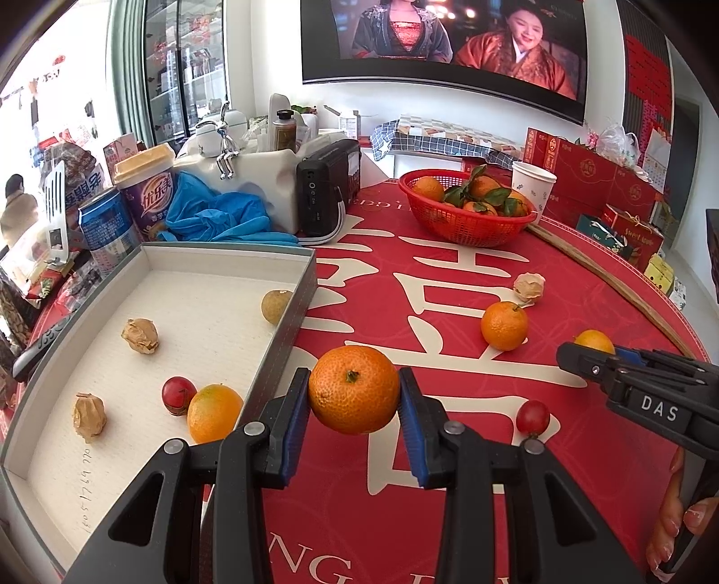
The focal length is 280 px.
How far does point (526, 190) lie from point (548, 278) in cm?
14.8

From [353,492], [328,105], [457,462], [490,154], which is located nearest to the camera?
[457,462]

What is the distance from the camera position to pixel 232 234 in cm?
23.2

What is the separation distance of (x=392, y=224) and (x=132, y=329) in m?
0.288

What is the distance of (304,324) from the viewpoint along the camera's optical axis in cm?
20.0

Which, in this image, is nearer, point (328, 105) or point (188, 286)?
point (188, 286)

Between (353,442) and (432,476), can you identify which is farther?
(353,442)

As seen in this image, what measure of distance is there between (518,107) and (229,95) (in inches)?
73.62

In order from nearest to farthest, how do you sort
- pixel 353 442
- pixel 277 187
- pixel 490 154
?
1. pixel 353 442
2. pixel 277 187
3. pixel 490 154

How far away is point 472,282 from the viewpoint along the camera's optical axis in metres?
0.234

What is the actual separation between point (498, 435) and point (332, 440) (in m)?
0.095

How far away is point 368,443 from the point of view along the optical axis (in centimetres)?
13.5

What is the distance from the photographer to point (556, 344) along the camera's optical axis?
177 mm

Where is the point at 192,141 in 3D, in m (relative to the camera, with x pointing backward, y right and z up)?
(-0.284, -0.222, 0.229)

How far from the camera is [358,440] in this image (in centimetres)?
13.6

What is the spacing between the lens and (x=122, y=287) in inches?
8.23

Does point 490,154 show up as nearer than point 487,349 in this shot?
No

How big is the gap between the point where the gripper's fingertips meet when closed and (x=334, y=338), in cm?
6.2

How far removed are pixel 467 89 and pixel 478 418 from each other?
181.4cm

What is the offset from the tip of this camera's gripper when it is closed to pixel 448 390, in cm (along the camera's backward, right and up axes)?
(-2.6, 5.9, -1.6)

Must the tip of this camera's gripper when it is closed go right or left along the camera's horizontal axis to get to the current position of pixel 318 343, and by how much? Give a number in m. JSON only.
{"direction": "left", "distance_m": 0.023}

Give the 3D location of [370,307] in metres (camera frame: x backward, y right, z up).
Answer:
(-0.212, 0.013, -0.001)

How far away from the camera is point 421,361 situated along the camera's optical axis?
174mm

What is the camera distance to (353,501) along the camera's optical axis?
4.36 inches

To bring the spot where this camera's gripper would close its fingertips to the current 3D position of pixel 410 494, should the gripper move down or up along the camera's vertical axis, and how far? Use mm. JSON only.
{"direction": "down", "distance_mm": 58}

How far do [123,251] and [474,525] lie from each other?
33.7 centimetres

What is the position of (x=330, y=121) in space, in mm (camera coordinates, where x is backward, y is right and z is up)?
(-1508, -147, 1215)
